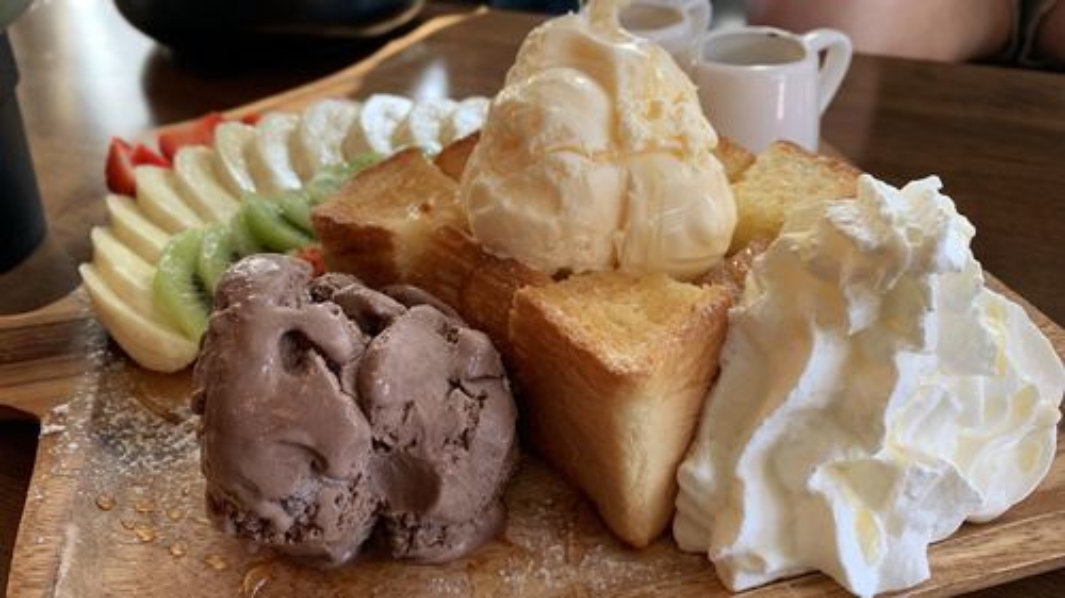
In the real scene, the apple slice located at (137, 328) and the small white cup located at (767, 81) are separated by 23.4cm, point to point.
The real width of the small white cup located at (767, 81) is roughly 5.2cm.
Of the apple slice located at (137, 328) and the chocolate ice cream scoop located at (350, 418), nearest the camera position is the chocolate ice cream scoop.
